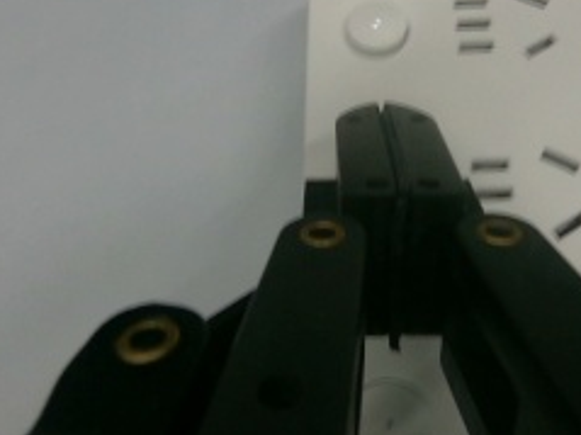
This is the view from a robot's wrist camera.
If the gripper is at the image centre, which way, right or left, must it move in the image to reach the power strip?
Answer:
right
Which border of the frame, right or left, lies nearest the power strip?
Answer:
right
